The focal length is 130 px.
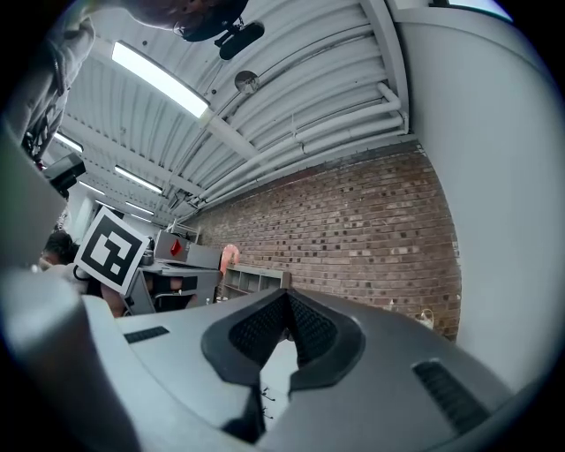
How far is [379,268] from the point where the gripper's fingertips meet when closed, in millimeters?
1030

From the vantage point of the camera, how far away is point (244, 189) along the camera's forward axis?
2205mm

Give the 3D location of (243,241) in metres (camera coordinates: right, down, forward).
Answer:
(-0.594, 0.243, 1.801)

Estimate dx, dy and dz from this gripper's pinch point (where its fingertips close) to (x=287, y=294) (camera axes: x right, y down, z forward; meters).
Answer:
(0.008, 0.003, -0.008)

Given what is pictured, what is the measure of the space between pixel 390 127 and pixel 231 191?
2.27 meters

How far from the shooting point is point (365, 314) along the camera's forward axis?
62 mm

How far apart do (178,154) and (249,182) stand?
1.53m

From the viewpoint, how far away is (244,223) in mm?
1908

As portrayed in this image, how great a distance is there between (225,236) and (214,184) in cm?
88.4

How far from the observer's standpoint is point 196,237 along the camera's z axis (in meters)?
2.74

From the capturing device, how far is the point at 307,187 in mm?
1461

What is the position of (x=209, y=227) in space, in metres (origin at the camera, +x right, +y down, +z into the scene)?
(-1.635, 0.072, 2.638)

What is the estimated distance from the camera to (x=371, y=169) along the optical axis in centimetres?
109.5

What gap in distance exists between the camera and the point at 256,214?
1826mm

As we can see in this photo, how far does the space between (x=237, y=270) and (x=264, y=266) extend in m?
0.33

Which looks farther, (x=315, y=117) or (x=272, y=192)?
(x=272, y=192)

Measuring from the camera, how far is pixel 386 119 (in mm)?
808

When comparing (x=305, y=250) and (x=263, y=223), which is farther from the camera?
(x=263, y=223)

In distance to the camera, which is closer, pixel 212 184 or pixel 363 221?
pixel 363 221

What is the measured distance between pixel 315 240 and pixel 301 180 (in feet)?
2.51

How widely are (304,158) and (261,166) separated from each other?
1.823ft

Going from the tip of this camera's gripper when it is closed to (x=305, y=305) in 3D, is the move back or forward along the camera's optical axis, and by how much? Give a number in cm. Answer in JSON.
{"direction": "back", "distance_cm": 2.5}

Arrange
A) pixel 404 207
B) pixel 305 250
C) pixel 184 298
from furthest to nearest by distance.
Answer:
pixel 305 250, pixel 404 207, pixel 184 298

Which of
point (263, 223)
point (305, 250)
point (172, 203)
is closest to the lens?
point (305, 250)

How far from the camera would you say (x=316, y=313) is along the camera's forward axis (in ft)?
0.23

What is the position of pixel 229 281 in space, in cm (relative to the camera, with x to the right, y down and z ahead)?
(-71.3, 71.8, 152.8)

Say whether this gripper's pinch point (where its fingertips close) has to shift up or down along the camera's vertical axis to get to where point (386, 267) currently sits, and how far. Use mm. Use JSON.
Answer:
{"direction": "down", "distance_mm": 262}
